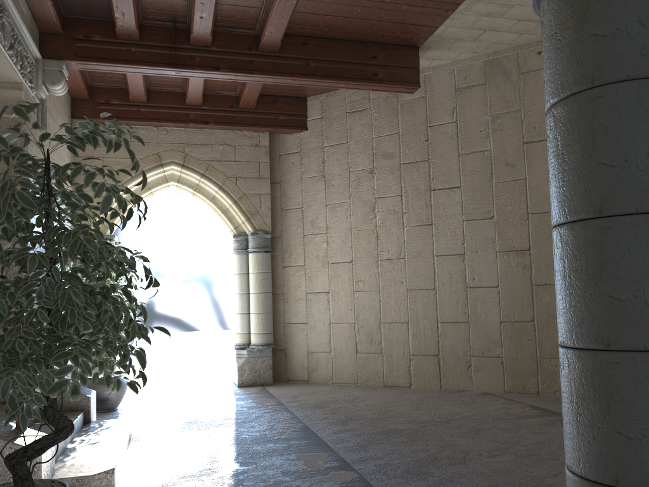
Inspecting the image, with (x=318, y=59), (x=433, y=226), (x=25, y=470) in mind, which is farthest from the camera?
(x=433, y=226)

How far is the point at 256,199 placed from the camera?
6.51 m

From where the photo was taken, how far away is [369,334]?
6.11 metres

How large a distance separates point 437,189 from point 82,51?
3.49 meters

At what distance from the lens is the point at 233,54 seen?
4.89m

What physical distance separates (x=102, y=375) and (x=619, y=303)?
5006 mm

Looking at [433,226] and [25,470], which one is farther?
[433,226]

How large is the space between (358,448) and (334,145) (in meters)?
3.83

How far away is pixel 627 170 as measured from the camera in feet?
3.15

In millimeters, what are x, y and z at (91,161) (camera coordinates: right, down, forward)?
(-2516, -1169, 6064)

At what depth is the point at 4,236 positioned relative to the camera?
1.79 meters

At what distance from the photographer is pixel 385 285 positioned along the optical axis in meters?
6.03

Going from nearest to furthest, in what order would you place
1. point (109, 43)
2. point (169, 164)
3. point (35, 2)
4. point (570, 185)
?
point (570, 185) → point (35, 2) → point (109, 43) → point (169, 164)

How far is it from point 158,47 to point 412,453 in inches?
149

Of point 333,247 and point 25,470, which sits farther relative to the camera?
point 333,247

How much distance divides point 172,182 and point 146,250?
6.03 ft

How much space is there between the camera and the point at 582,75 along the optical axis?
101cm

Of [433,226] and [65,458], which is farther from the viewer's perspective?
[433,226]

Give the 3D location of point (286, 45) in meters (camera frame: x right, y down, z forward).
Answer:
(-0.34, -2.01, 5.03)

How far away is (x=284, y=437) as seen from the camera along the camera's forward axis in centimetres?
388

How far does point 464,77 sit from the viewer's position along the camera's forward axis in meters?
5.69

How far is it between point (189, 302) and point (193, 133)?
2.66 meters

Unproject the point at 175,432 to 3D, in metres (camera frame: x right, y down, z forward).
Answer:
(-1.10, 1.20, 4.13)
